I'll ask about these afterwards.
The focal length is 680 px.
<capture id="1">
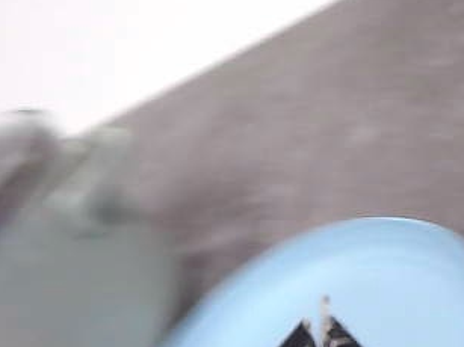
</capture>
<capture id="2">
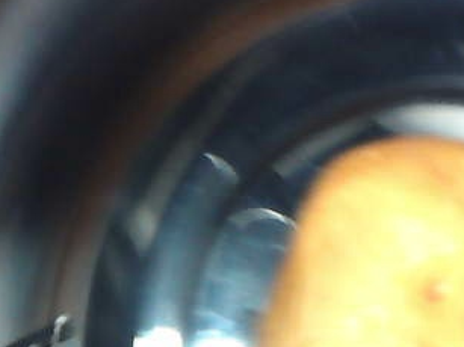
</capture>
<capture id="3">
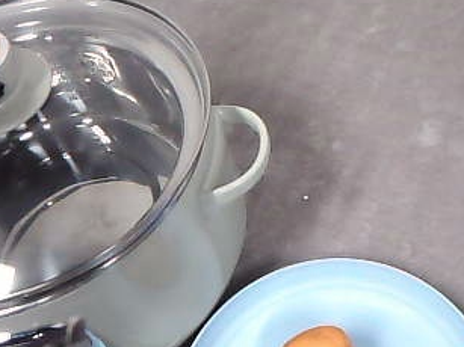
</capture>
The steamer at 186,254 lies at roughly 408 millimetres from the camera.
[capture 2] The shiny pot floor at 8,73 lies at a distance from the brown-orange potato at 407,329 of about 98 millimetres.
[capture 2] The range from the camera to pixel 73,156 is 171 millimetres.
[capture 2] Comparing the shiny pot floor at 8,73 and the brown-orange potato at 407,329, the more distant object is the shiny pot floor.
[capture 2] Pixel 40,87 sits 157 millimetres from the camera.
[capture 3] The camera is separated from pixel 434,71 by 577 millimetres.
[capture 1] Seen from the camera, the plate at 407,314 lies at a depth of 309 millimetres.
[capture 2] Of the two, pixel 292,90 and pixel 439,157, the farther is pixel 292,90.
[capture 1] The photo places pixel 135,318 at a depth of 376 millimetres.
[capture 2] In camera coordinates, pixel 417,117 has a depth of 190 millimetres.
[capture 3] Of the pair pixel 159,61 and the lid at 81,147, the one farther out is the lid at 81,147.
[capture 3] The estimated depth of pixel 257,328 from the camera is 458 millimetres.
